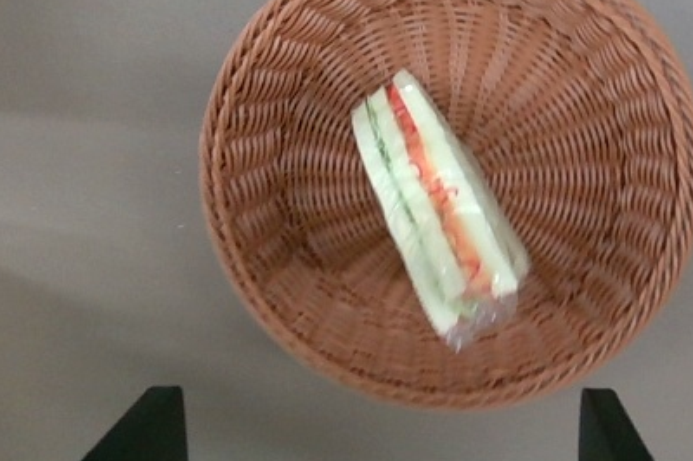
Q: Tell me the along-axis distance from the gripper's tips to the basket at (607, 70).
(A) 25.3 centimeters
(B) 14.7 centimeters
A: A
Q: In the photo, does the sandwich appear to the left of the hand?
(A) No
(B) Yes
A: A
Q: on the wrist cam picture how far up or down is the basket from where the fingers aim
(A) down 7.8 centimeters
(B) up 7.8 centimeters
A: B
Q: how far do the fingers have to go forward to get to the sandwich
(A) 62.2 centimeters
(B) 19.2 centimeters
(C) 34.6 centimeters
A: B
Q: In which direction and by how much should the end effector translate sideways to align with the basket?
(A) left 11.5 centimeters
(B) right 11.5 centimeters
A: B
